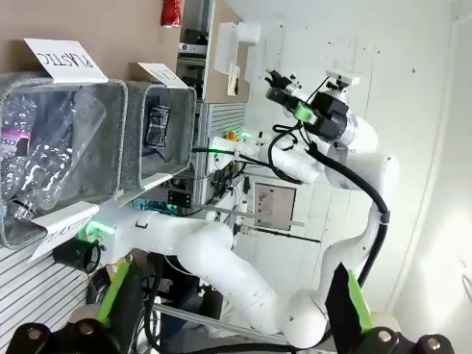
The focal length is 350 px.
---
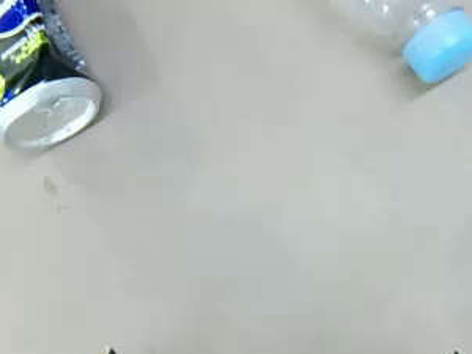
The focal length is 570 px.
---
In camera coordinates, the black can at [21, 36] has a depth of 23.7 cm.
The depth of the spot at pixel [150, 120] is 26.9 cm.
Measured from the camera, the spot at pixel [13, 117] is 23.5 cm away.
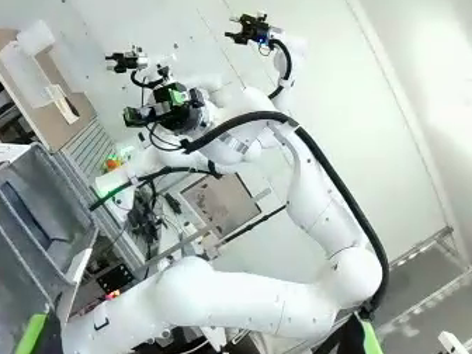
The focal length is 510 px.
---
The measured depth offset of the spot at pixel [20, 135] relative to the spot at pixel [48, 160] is 92.1 cm.
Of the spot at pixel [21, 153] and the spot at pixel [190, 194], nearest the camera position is the spot at pixel [21, 153].
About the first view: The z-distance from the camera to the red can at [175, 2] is 85.2 cm.
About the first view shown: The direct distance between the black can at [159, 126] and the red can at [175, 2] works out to 34.6 cm.
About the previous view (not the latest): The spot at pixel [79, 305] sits 25.5 cm from the camera.
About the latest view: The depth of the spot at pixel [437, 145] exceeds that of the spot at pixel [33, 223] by 217.2 cm.
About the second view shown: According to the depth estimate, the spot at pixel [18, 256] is 26.5 cm from the camera.
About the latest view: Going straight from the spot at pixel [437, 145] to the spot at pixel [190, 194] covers 159.7 cm.
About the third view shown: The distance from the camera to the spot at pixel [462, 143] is 277.6 cm.
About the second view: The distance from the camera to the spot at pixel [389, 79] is 25.5 cm.
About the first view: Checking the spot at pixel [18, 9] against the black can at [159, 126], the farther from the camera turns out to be the black can at [159, 126].
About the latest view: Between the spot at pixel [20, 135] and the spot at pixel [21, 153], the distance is 110.8 cm.
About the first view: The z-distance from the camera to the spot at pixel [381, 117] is 265.5 cm.
